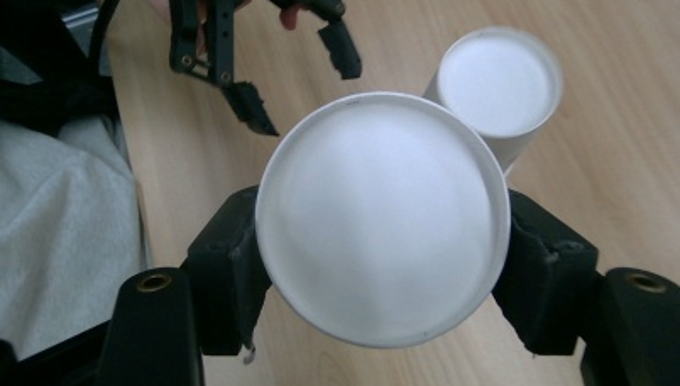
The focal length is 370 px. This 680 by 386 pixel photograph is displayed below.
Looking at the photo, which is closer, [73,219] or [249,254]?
[249,254]

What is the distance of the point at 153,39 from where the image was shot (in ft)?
1.283

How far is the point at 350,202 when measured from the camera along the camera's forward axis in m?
0.080

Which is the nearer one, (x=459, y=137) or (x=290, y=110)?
(x=459, y=137)

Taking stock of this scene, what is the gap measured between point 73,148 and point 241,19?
0.206 metres

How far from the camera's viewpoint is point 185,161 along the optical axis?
35.9 centimetres

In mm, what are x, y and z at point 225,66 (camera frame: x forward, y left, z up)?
(216, 67, 74)

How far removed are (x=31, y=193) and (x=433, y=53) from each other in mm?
385

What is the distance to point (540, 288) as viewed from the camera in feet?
0.233

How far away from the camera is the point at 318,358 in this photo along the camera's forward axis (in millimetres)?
311

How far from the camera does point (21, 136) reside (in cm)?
33.5

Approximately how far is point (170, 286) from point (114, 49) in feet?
1.390

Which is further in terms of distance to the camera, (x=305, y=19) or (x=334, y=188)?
(x=305, y=19)

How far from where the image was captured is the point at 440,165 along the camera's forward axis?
3.15 inches

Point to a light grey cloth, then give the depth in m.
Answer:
(54, 234), 0.304 m

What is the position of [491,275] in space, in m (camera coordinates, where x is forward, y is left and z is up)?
(0.076, -0.032, -0.017)

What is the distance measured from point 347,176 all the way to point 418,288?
28 mm

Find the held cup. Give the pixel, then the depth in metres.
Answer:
(384,210), 0.080 metres

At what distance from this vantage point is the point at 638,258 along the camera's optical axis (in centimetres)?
31.0
